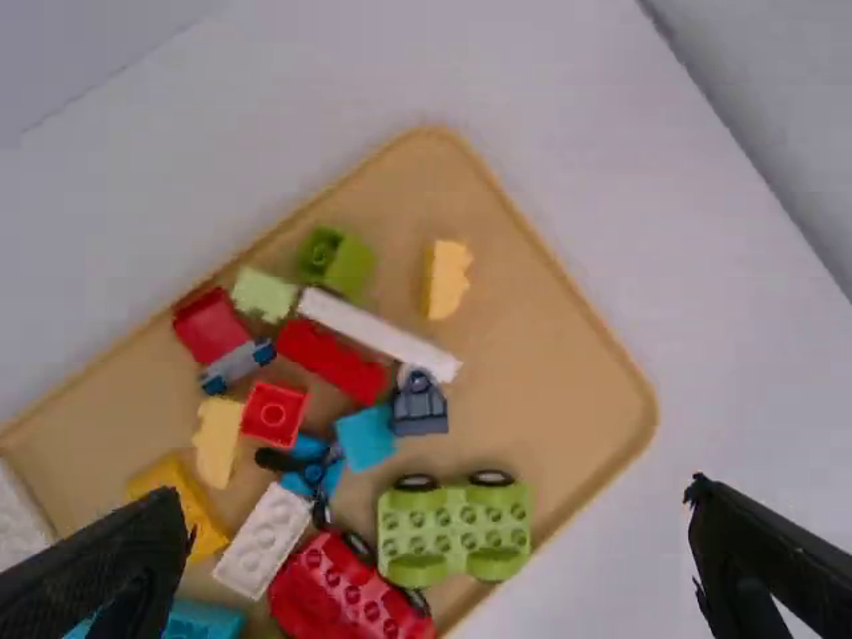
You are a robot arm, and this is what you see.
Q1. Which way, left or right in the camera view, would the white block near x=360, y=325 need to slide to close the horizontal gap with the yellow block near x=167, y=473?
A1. left

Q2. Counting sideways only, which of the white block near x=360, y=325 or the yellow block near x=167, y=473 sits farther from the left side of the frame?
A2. the white block

